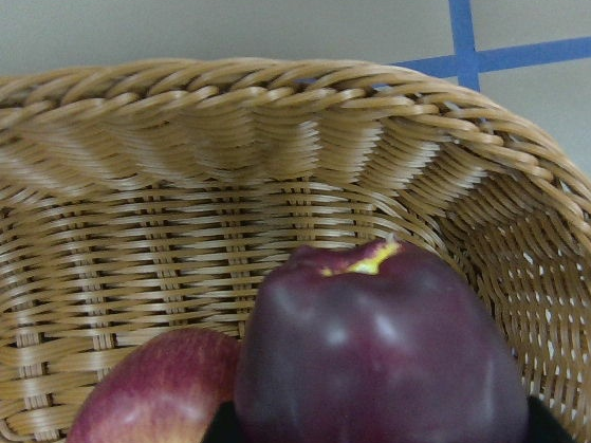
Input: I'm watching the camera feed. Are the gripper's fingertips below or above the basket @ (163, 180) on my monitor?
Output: Below
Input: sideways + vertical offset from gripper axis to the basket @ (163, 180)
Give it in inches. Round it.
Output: Left 3 inches and up 3 inches
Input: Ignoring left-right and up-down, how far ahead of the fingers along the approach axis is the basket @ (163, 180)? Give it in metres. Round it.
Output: 0.06 metres
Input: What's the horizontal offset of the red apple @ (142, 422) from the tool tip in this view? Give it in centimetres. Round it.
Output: Left 8 centimetres
